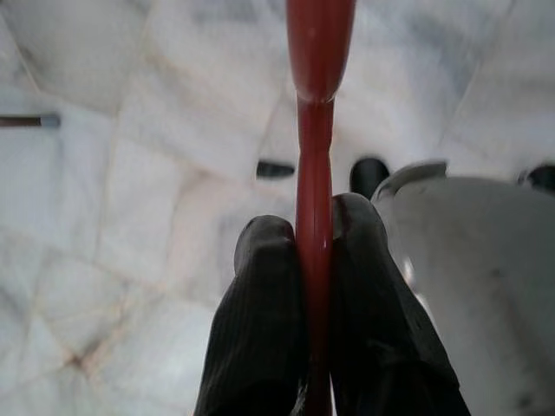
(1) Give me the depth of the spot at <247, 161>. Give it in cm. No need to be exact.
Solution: 63
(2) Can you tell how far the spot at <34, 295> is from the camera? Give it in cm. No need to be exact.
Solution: 80
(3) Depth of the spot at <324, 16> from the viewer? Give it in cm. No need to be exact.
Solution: 7
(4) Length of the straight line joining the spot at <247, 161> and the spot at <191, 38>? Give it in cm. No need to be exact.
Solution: 24
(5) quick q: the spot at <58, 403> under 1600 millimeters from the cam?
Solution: yes
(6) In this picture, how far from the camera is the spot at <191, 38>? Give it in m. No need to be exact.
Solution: 0.62
